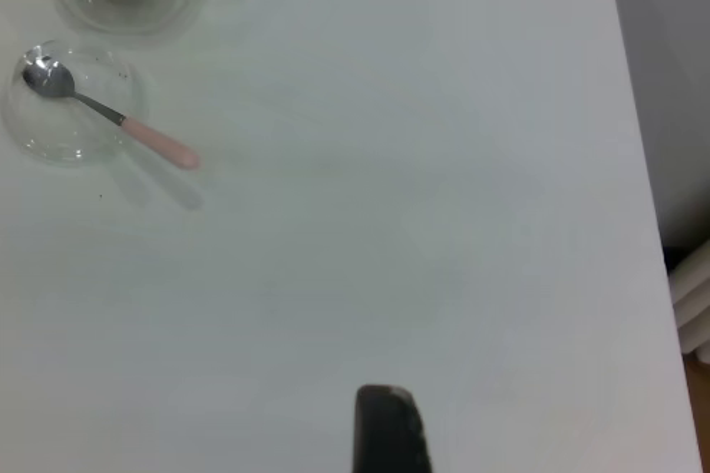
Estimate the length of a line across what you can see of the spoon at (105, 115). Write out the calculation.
Physical size ≈ 12.3 cm
Edges: (28, 64), (186, 168)
Size in the image = sqrt((186 - 28)^2 + (168 - 64)^2) = 189 px
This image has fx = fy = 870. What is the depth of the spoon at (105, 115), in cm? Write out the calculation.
Distance = focal length * physical size / size in the image = 870 * 12.3 / 189 = 56.6 cm
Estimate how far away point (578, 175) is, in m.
0.550
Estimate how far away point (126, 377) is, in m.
0.466
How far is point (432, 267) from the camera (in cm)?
51.2
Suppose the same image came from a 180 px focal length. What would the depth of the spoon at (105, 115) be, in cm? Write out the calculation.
Distance = focal length * physical size / size in the image = 180 * 12.3 / 189 = 11.7 cm
